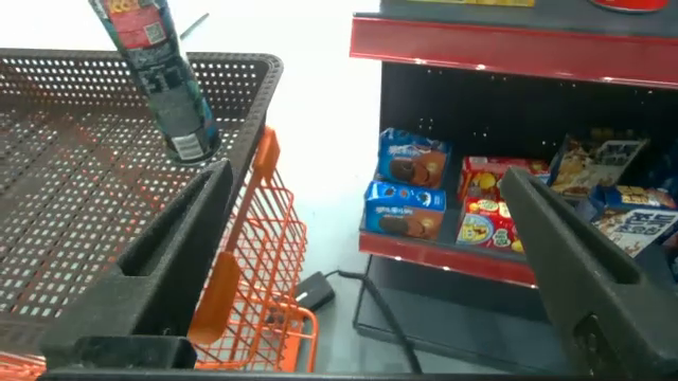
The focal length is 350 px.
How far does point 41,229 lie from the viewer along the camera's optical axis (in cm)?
36.4

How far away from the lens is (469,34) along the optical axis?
333 millimetres

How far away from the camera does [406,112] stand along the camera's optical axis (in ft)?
2.530

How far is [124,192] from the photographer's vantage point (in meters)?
0.397

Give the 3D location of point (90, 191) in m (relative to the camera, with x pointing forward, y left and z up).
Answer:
(0.398, 0.288, 0.005)

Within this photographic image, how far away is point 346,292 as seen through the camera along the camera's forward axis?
1.052 metres

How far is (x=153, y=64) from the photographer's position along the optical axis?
12.15 inches

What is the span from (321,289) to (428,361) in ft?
1.150

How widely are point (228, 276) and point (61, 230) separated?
188mm

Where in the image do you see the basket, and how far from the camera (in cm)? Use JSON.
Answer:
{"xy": [64, 212], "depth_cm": 37.9}

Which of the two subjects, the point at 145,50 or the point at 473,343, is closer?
the point at 145,50

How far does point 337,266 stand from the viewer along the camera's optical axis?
1126 mm

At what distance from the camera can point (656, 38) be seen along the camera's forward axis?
302 mm

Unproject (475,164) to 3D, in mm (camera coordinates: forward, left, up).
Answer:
(639, -253, 57)

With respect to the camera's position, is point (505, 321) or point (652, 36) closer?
point (652, 36)

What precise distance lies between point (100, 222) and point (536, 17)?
19.49 inches

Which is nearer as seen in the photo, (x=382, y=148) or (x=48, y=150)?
(x=48, y=150)

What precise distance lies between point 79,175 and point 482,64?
0.474 meters
